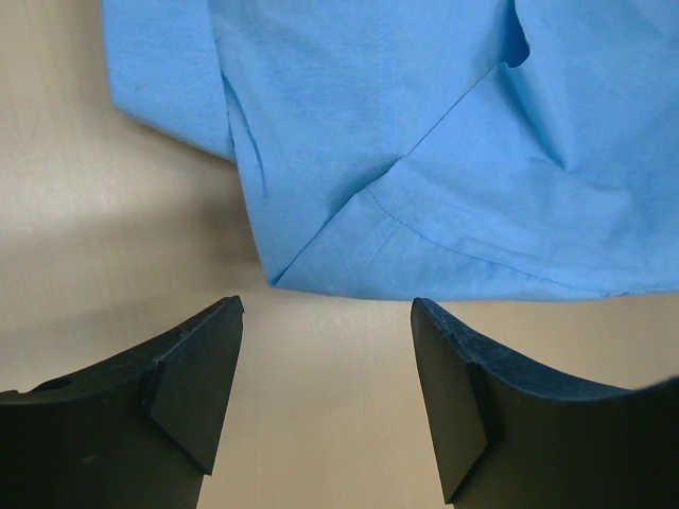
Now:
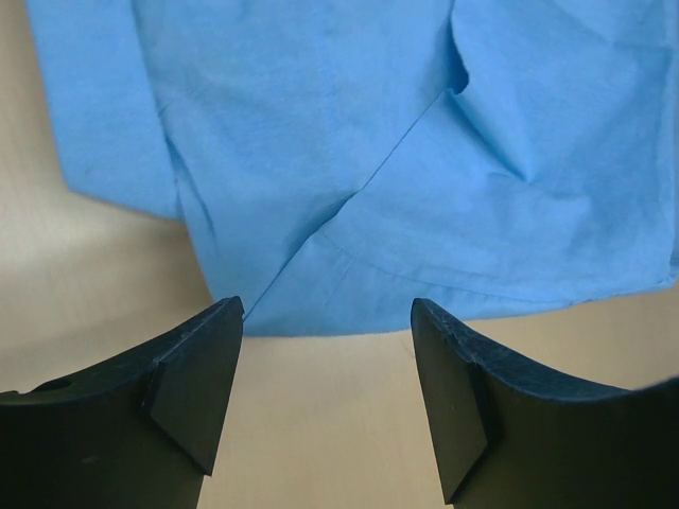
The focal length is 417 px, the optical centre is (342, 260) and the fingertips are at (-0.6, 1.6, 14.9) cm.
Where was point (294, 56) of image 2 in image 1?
[358, 4]
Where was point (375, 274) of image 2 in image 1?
[418, 240]
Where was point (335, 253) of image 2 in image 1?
[380, 215]
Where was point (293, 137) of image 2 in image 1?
[346, 89]
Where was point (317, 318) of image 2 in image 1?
[359, 278]
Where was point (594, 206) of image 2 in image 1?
[634, 201]
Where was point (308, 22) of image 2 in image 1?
out of view
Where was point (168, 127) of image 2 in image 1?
[221, 58]
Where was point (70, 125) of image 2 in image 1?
[122, 37]
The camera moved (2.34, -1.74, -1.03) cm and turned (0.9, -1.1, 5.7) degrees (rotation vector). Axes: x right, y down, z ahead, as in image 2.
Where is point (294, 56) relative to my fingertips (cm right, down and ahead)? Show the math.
Match in image 1: (358, 4)
Lens distortion: small
With the camera's turn undone = (358, 4) rotated by (-0.9, 1.1, -5.7) degrees = (341, 12)
Parallax in x = 341 − 294 = 47 px
Pixels from centre = 341 − 342 = -1 px
Depth = (focal length × move right − pixels from centre × move ahead) / parallax = (417 × 2.34 − (-1) × (-1.03)) / 47 = (975.78 − 1.03) / 47 = 974.75 / 47 = 20.7 cm
Right of the camera = (x − centre x) × depth / focal length = (294 − 342) × 20.7 / 417 = -2.4 cm
Down from the camera = (y − centre y) × depth / focal length = (56 − 260) × 20.7 / 417 = -10.1 cm
From the fingertips = (right, down, depth) − fingertips = (-2.4, -10.1, 20.7) − (-0.6, 1.6, 14.9) = (-1.8, -11.7, 5.8) cm
Is that point where the fingertips would close? no
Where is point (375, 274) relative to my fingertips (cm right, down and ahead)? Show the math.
Match in image 1: (418, 240)
Lens distortion: small
With the camera's turn undone = (418, 240) rotated by (-0.9, 1.1, -5.7) degrees = (424, 239)
Parallax in x = 424 − 375 = 49 px
Pixels from centre = 424 − 342 = 82 px
Depth = (focal length × move right − pixels from centre × move ahead) / parallax = (417 × 2.34 − 82 × (-1.03)) / 49 = (975.78 − (-84.46)) / 49 = 1060.24 / 49 = 21.6 cm
Right of the camera = (x − centre x) × depth / focal length = (375 − 342) × 21.6 / 417 = 1.7 cm
Down from the camera = (y − centre y) × depth / focal length = (274 − 260) × 21.6 / 417 = 0.7 cm
From the fingertips = (right, down, depth) − fingertips = (1.7, 0.7, 21.6) − (-0.6, 1.6, 14.9) = (2.3, -0.9, 6.7) cm
Is that point where the fingertips would close? no
